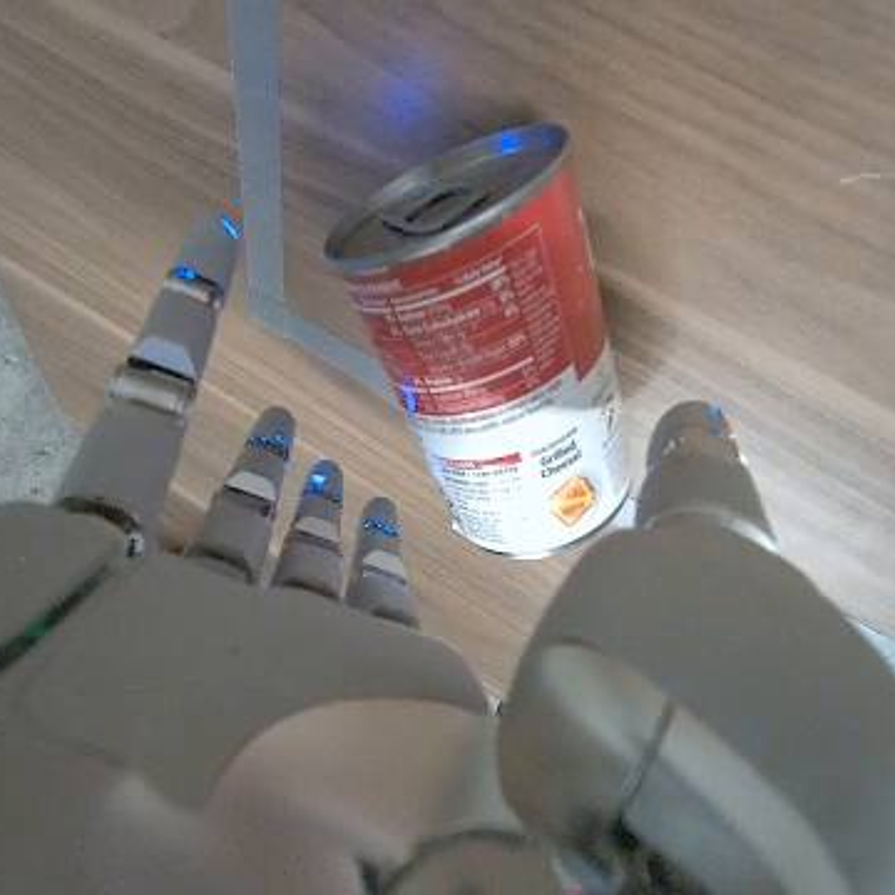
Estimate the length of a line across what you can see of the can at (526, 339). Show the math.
True size ≈ 5.9 cm
Edge pixels: (398, 399), (601, 305)
Size in the image = √((601 - 398)² + (399 - 305)²) = 224 px
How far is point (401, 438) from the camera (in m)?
0.279
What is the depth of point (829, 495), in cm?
18.9
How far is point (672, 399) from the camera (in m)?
0.193
